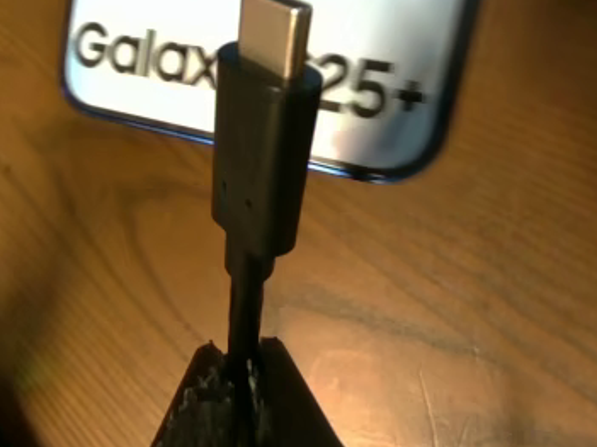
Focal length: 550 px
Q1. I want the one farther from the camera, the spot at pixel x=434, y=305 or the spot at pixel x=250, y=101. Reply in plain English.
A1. The more distant is the spot at pixel x=434, y=305.

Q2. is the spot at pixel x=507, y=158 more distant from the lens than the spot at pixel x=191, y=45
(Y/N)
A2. Y

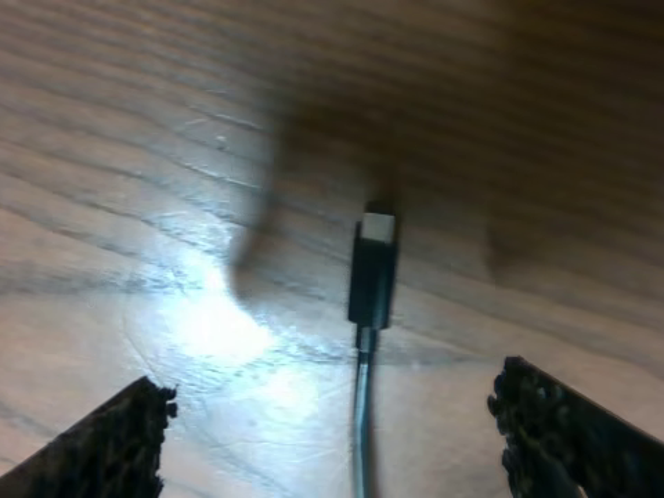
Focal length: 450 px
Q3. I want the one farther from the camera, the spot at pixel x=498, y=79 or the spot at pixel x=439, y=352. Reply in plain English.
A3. The more distant is the spot at pixel x=439, y=352.

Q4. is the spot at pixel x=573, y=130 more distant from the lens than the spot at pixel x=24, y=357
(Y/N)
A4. N

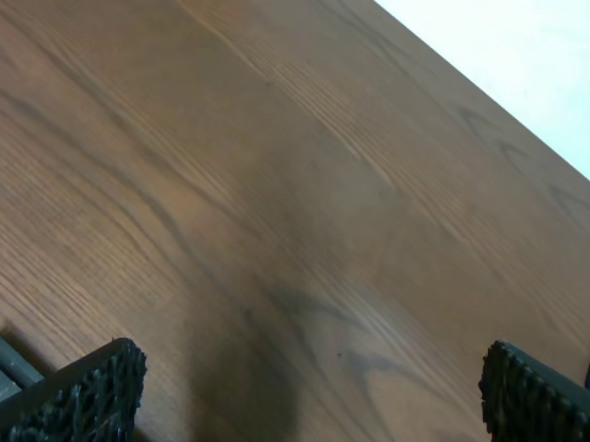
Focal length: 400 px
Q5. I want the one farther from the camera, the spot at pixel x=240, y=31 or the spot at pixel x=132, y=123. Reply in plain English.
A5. The more distant is the spot at pixel x=240, y=31.

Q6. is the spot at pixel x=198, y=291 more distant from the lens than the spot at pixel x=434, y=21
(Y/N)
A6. N

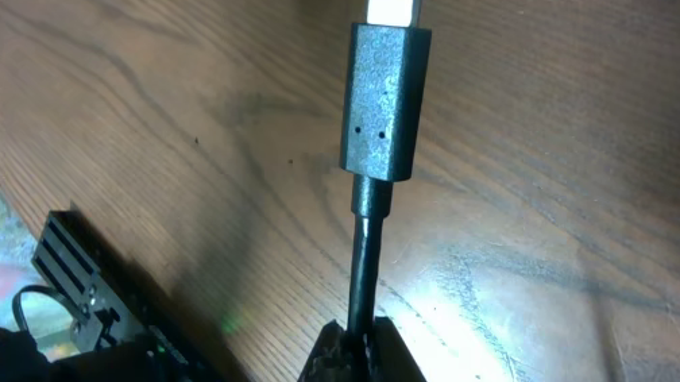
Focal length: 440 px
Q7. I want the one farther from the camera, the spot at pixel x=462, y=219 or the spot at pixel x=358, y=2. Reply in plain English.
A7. The more distant is the spot at pixel x=358, y=2.

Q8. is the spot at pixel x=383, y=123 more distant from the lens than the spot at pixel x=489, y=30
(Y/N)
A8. N

